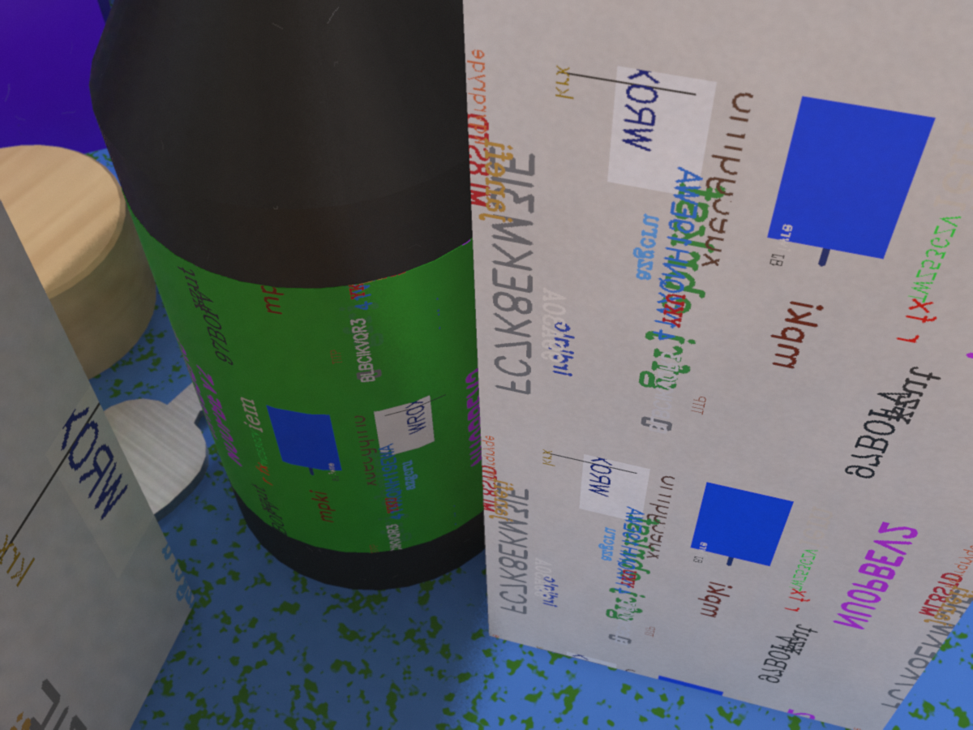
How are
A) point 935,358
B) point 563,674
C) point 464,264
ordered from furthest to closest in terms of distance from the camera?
point 563,674 → point 464,264 → point 935,358

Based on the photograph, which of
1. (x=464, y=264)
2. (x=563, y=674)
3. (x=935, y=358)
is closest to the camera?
(x=935, y=358)

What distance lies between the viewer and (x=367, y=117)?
5.38 inches

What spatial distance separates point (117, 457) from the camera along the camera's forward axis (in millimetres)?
176

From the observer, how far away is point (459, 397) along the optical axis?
180 millimetres

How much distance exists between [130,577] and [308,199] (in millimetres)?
83

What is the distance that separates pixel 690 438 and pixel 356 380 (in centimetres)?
4.9

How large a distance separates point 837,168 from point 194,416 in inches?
6.50

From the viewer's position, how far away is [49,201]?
0.244 m

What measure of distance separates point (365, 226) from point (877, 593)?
88 mm

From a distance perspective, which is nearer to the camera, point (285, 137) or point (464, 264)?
point (285, 137)

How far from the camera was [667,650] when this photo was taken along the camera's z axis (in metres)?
0.197

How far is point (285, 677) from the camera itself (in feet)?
0.685

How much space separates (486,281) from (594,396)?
0.022 m

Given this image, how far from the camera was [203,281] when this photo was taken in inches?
6.12

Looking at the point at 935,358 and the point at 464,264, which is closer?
the point at 935,358

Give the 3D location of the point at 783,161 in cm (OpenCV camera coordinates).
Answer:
(2.8, -1.9, 10.9)

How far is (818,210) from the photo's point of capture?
0.112 metres

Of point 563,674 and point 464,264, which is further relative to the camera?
point 563,674

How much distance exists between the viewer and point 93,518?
17.3 centimetres

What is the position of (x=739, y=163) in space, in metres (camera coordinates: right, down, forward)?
(0.024, -0.019, 0.111)

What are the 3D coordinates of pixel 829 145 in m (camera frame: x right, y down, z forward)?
(0.031, -0.020, 0.106)

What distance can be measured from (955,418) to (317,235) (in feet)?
0.255
